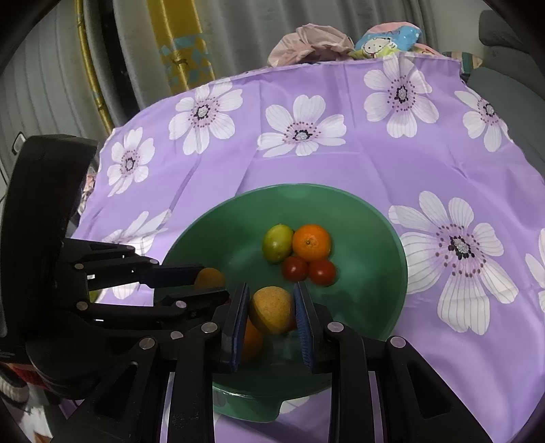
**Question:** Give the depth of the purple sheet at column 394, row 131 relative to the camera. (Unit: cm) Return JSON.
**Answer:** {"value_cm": 44.8}

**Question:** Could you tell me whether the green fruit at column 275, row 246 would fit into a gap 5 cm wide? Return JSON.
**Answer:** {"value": true}

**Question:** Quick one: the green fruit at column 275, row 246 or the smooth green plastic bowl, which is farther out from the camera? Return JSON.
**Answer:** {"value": "green fruit"}

